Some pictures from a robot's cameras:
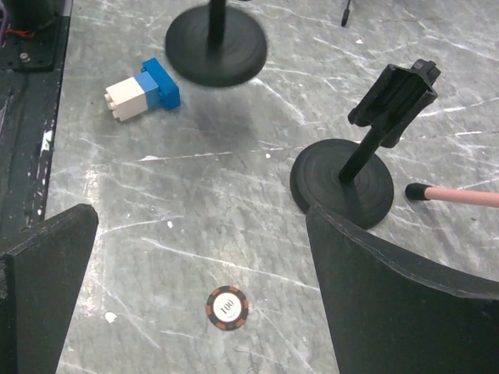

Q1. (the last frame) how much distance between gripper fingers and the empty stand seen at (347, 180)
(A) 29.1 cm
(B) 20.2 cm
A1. A

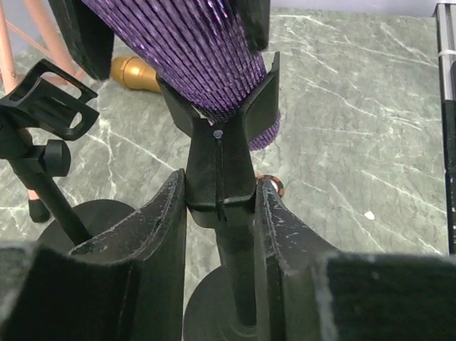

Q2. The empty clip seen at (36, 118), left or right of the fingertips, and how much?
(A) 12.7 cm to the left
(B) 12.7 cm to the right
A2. A

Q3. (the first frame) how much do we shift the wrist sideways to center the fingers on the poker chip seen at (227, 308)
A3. 2.0 cm to the right.

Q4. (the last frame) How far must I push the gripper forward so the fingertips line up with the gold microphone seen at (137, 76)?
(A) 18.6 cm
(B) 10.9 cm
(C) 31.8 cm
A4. C

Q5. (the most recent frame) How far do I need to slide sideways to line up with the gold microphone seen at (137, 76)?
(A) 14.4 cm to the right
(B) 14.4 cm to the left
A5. B

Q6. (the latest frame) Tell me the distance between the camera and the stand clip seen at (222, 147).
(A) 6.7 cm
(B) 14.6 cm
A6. B

